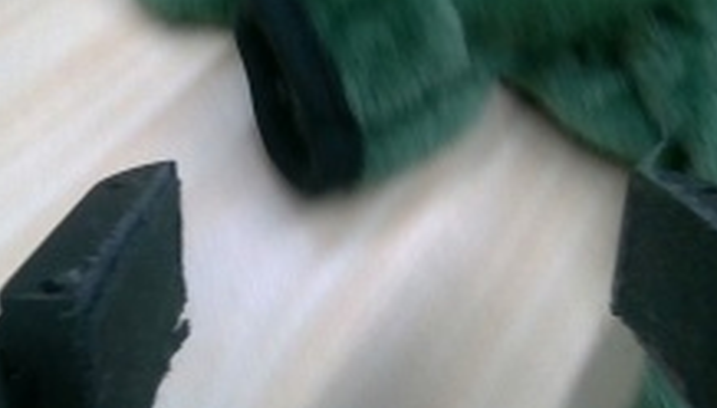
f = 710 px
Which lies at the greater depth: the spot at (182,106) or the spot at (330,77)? spot at (182,106)
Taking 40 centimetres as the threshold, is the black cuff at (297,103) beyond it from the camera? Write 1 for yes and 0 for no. 0
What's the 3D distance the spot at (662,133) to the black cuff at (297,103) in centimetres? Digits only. 8.3
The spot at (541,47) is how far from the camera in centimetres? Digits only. 16.7
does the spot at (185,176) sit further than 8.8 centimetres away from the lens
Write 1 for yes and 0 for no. 1
